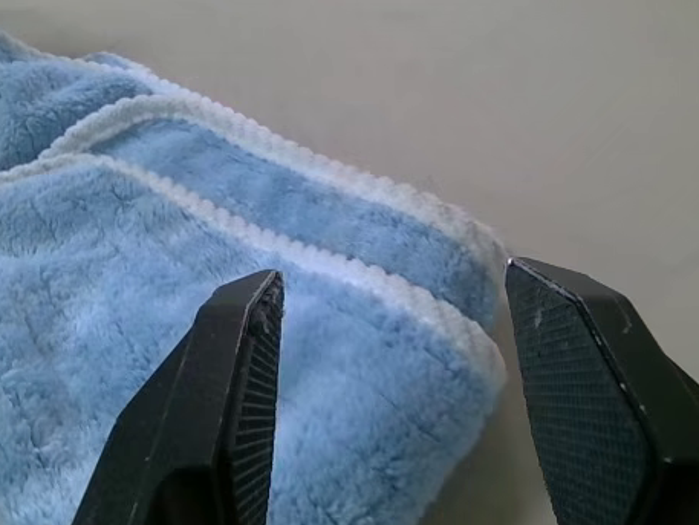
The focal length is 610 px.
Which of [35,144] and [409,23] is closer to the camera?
[35,144]

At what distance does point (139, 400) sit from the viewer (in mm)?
68

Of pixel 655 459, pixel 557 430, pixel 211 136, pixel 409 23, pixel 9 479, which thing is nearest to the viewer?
pixel 655 459

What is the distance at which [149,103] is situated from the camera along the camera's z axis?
0.606ft

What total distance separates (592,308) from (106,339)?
10.4cm

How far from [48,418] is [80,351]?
0.67 inches

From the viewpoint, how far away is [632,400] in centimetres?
6.4

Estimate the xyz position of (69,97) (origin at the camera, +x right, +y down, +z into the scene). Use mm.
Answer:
(-90, -53, 190)

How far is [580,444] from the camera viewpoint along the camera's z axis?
0.242ft

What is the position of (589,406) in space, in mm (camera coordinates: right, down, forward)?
(28, 17, 72)

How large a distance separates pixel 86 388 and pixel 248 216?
0.059 meters

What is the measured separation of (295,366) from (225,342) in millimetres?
49

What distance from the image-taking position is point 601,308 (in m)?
0.076

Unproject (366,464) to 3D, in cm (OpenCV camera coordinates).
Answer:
(0.3, 3.4, 10.3)

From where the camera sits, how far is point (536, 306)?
97mm

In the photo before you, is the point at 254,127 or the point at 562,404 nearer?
the point at 562,404

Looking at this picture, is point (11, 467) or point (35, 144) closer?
point (11, 467)

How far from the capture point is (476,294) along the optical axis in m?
0.136

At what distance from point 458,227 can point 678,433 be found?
0.084 metres

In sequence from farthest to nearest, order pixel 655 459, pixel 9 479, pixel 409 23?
pixel 409 23, pixel 9 479, pixel 655 459

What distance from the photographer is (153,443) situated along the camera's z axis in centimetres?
6.2

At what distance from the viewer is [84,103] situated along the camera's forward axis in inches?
7.47

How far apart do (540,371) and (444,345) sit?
0.069 feet
